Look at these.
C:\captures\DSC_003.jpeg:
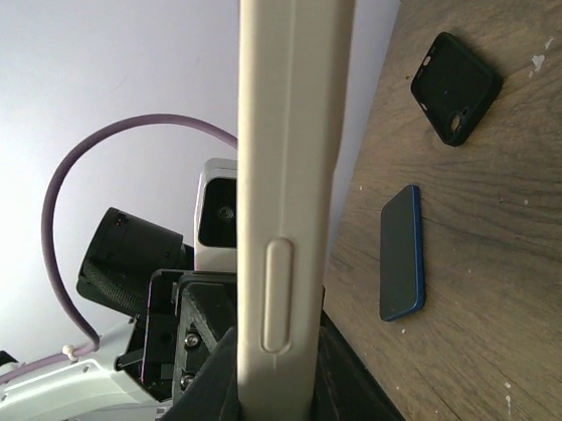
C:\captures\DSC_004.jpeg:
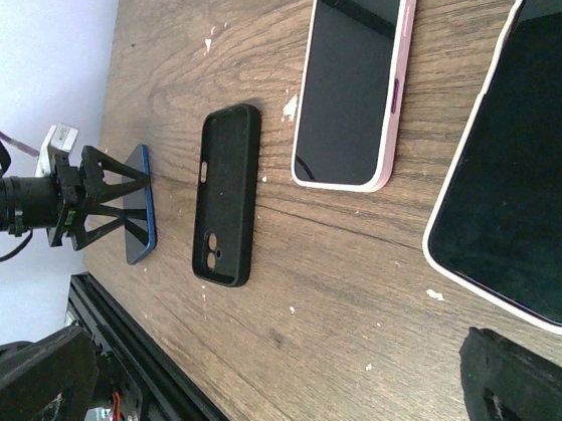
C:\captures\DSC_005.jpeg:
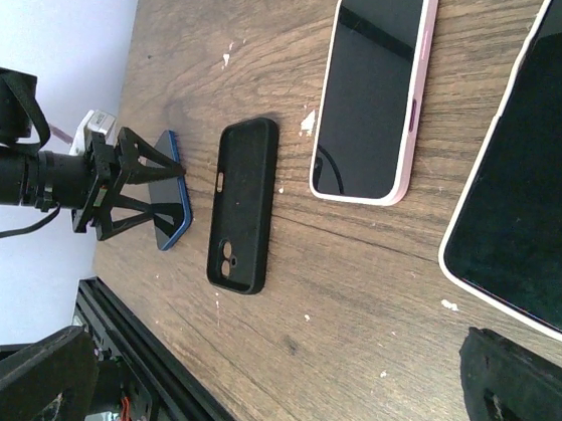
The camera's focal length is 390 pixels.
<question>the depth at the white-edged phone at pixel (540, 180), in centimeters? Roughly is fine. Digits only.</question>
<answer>17</answer>
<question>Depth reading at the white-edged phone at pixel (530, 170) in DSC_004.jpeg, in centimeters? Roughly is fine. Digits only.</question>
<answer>16</answer>
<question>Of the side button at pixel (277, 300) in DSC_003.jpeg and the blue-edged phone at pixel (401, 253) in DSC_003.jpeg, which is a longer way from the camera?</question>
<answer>blue-edged phone</answer>
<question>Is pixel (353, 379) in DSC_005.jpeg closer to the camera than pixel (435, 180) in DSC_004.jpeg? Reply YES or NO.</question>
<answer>NO</answer>
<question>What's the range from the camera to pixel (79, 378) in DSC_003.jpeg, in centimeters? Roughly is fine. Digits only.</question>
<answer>33</answer>
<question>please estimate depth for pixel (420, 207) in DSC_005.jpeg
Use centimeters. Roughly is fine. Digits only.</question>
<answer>23</answer>
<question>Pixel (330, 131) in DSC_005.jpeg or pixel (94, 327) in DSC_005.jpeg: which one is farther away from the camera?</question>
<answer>pixel (94, 327) in DSC_005.jpeg</answer>
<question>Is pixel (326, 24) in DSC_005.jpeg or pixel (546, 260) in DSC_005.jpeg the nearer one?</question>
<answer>pixel (546, 260) in DSC_005.jpeg</answer>
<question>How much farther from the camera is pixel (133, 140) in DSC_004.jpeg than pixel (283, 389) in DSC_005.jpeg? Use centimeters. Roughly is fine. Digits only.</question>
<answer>24</answer>
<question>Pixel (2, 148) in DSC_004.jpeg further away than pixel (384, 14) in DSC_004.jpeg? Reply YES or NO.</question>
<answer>YES</answer>
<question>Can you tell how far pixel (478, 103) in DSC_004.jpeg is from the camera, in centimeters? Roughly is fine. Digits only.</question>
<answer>18</answer>
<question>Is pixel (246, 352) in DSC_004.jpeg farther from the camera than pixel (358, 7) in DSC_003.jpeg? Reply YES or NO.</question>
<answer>NO</answer>
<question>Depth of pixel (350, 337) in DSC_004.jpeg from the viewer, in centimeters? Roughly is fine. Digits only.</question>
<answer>24</answer>
